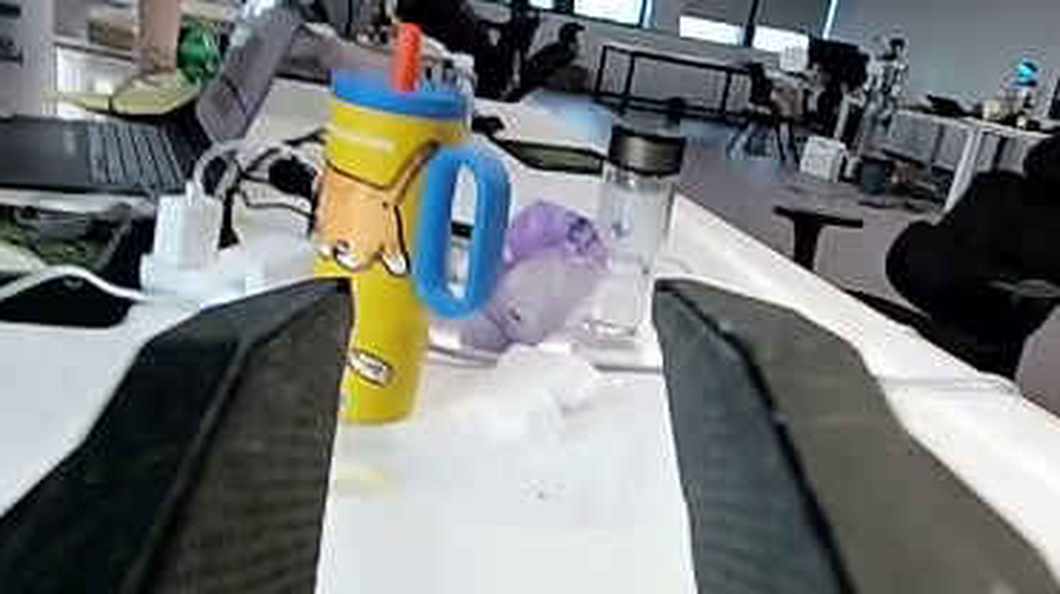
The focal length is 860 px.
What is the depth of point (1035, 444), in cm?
68.8
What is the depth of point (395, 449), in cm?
52.1
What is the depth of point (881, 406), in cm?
6.8
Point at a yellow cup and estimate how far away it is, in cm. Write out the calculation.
Pixel: (395, 141)
Opposite edges: (387, 420), (429, 85)
Apparent span = √((429 - 387)² + (420 - 85)²) = 338 px
Physical span ≈ 21.2 cm
Depth = focal length × physical span / apparent span = 860 × 21.2 / 338 = 53.9 cm
